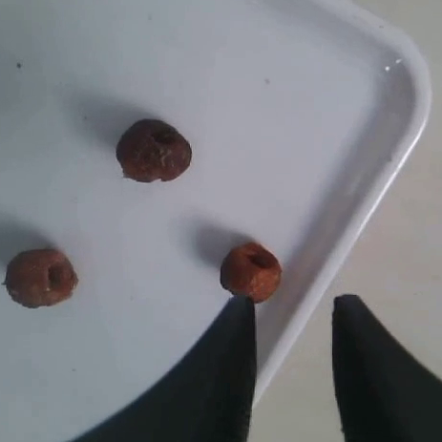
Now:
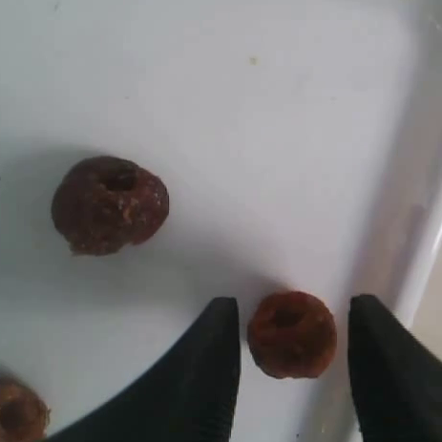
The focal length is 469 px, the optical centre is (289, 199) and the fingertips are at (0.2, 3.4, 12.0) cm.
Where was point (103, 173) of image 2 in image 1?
[155, 130]
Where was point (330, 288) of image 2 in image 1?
[285, 249]
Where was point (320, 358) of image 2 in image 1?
[267, 289]
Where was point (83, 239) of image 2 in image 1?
[132, 168]
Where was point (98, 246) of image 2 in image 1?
[140, 175]
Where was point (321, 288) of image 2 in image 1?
[277, 248]
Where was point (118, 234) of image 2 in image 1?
[155, 170]
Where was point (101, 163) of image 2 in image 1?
[155, 124]
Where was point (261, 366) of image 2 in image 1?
[224, 284]
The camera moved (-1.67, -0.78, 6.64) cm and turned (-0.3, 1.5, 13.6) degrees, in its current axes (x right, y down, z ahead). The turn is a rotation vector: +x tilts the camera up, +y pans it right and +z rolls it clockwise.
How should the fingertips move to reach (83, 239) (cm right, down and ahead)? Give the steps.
Match in image 1: (132, 168)
Lens distortion: small
Corrected for the turn = (132, 168) rotated by (0.3, -1.5, -13.6) degrees = (115, 205)
Shift in y = 205 - 239 = -34 px
Pixels from centre = 205 - 199 = 6 px
Depth = (focal length * move down - pixels from centre * move ahead) / shift = (469 * (-0.78) - 6 * 6.64) / (-34) = (-365.82 - 39.84) / (-34) = -405.66 / (-34) = 11.9 cm
Right of the camera = (x - centre x) * depth / focal length = (83 - 289) * 11.9 / 469 = -5.2 cm
Down from the camera = (y - centre y) * depth / focal length = (239 - 199) * 11.9 / 469 = 1.0 cm
Offset = (right, down, depth) - fingertips = (-5.2, 1.0, 11.9) - (0.2, 3.4, 12.0) = (-5.4, -2.4, -0.1) cm
Between the fingers? no
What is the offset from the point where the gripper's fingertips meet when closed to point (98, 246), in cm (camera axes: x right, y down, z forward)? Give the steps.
Match in image 1: (140, 175)
Lens distortion: small
Corrected for the turn = (140, 175) rotated by (0.3, -1.5, -13.6) degrees = (125, 210)
Shift in y = 210 - 246 = -36 px
Pixels from centre = 210 - 199 = 11 px
Depth = (focal length * move down - pixels from centre * move ahead) / shift = (469 * (-0.78) - 11 * 6.64) / (-36) = (-365.82 - 73.04) / (-36) = -438.86 / (-36) = 12.2 cm
Right of the camera = (x - centre x) * depth / focal length = (98 - 289) * 12.2 / 469 = -5.0 cm
Down from the camera = (y - centre y) * depth / focal length = (246 - 199) * 12.2 / 469 = 1.2 cm
Offset = (right, down, depth) - fingertips = (-5.0, 1.2, 12.2) - (0.2, 3.4, 12.0) = (-5.2, -2.2, 0.2) cm
Between the fingers? no
